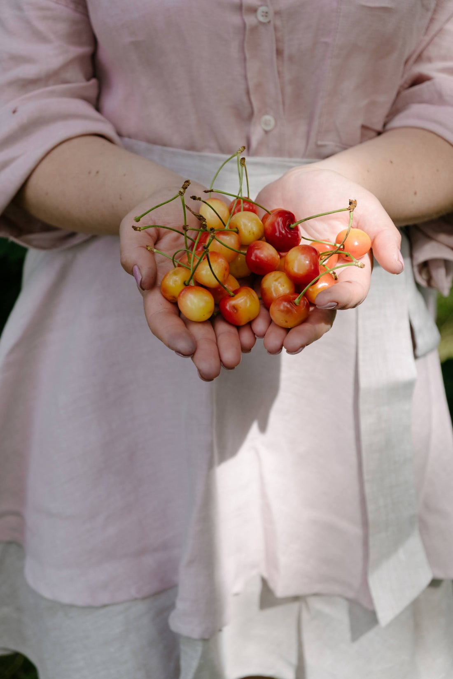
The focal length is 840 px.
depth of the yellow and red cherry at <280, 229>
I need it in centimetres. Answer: 46.7 centimetres
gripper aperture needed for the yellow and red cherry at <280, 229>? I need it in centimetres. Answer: 2.4 centimetres
